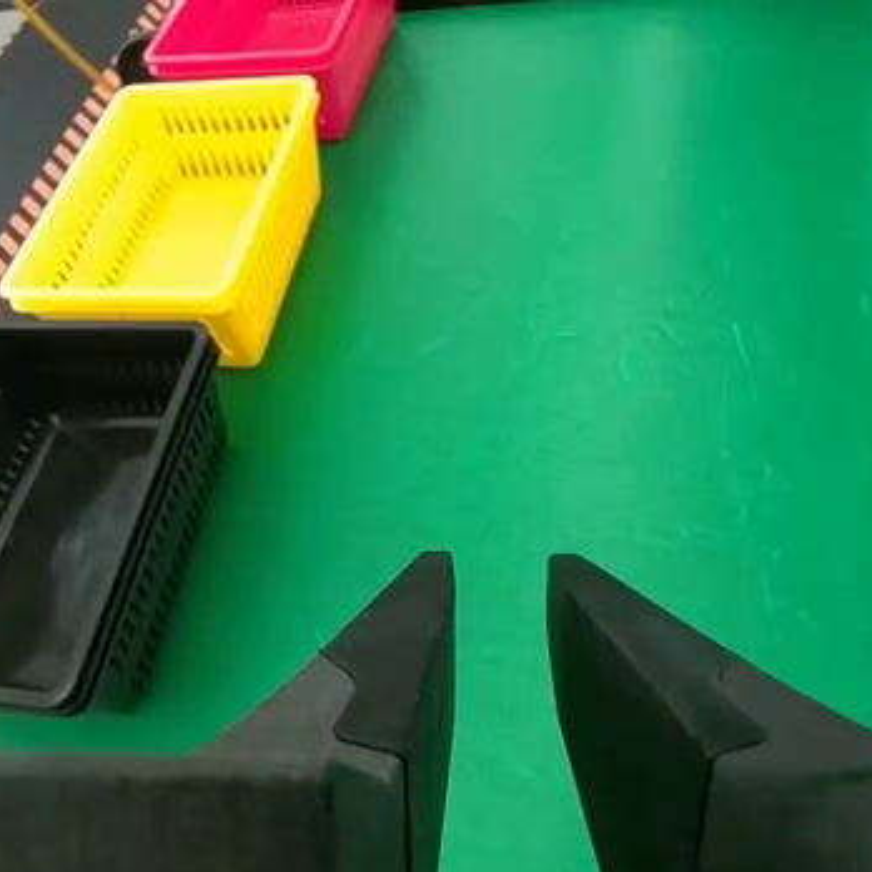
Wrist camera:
[request] From where the camera stands, is the black basket at x=1, y=587 or the yellow basket at x=174, y=224 closer?
[reply] the black basket
[request] If I drew a straight line from the yellow basket at x=174, y=224 to the black basket at x=1, y=587, how long would it be? Answer in metres.
[reply] roughly 0.216 m
[request] How wide do my fingers need to spread to hold the yellow basket at x=174, y=224? Answer in metres.
[reply] roughly 0.118 m
